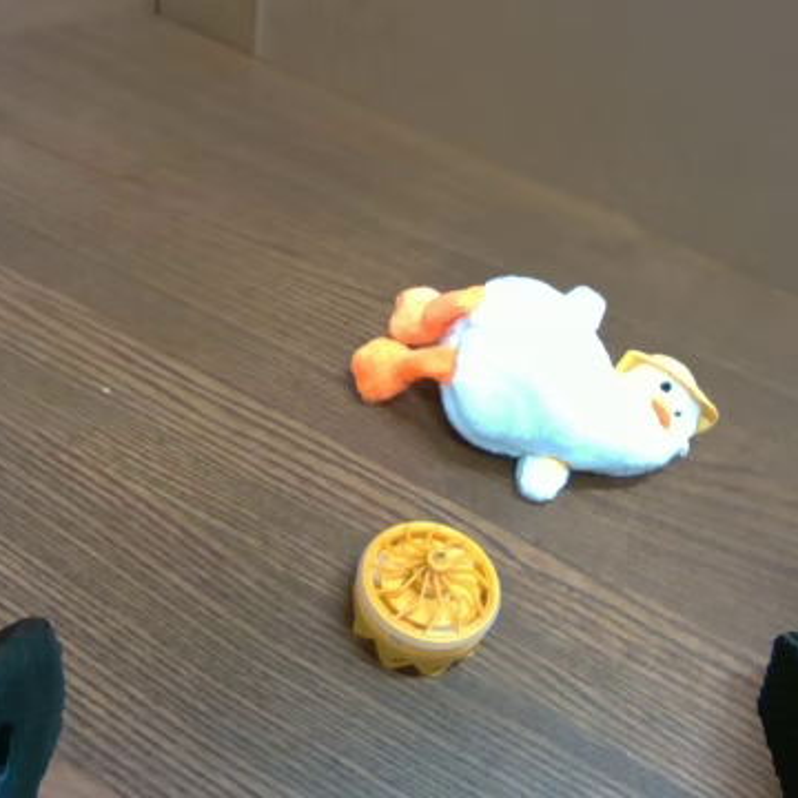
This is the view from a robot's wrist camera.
How broad is the yellow round toy? In m, please. Answer in JSON. Answer: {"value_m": 0.050}
Depth to the yellow round toy, please. In m, please. Answer in JSON. Answer: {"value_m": 0.250}
What's the spatial distance between the white plush duck @ (555, 408) and the yellow round toy @ (426, 579)? In m, please. Answer in JSON. Answer: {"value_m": 0.100}
